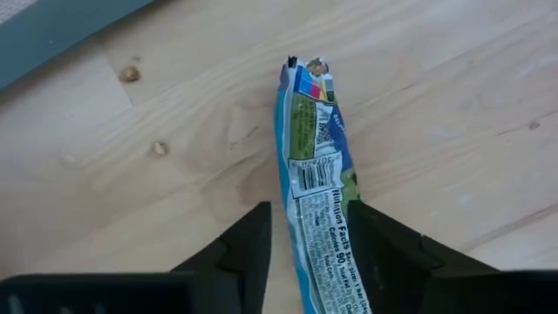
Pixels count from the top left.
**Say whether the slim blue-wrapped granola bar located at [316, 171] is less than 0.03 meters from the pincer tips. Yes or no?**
yes

